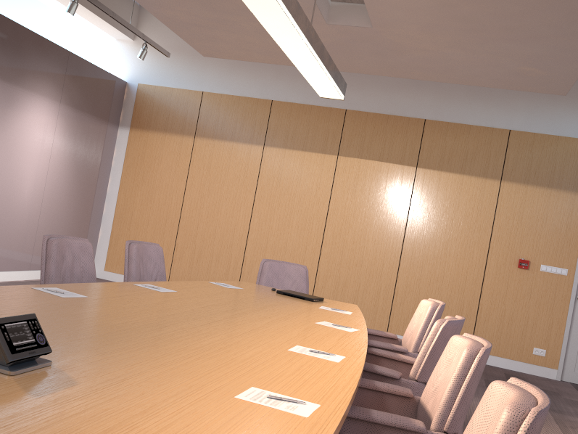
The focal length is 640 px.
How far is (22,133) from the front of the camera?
7.69 meters

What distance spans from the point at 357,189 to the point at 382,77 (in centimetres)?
158

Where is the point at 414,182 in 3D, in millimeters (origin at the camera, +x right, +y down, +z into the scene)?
(1684, -463, 8710)

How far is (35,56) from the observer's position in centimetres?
769

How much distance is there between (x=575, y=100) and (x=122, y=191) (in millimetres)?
6438

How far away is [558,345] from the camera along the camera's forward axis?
8163 millimetres

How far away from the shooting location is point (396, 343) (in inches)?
194

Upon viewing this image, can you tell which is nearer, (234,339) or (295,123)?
(234,339)

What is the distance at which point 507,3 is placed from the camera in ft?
15.0

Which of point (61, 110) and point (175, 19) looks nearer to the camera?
point (175, 19)

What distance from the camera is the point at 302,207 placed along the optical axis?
905 cm

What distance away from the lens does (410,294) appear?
28.3 feet

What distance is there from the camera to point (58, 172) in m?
8.53

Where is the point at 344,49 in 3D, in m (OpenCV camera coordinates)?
(0.54, -1.64, 6.34)

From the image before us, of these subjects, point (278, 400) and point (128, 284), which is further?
point (128, 284)

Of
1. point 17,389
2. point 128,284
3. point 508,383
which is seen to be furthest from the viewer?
point 128,284

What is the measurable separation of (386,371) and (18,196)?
19.4ft

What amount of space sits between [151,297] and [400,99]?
6.05 metres

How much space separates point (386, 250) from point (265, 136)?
93.3 inches

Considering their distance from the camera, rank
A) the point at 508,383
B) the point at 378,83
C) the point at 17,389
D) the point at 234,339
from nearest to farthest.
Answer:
the point at 17,389 → the point at 508,383 → the point at 234,339 → the point at 378,83

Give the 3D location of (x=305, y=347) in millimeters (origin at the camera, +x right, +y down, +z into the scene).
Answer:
(76, 601, 2955)

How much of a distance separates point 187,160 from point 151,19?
2.26 meters

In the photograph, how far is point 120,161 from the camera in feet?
32.1
